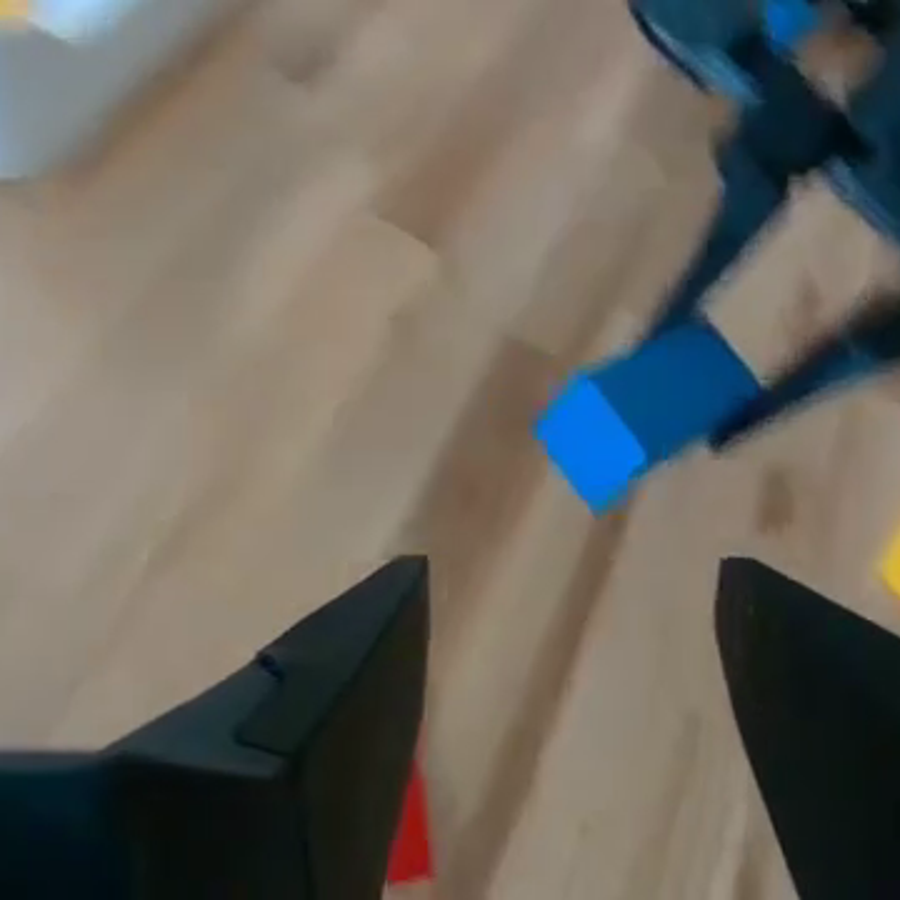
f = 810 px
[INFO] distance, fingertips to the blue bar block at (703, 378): 15 cm
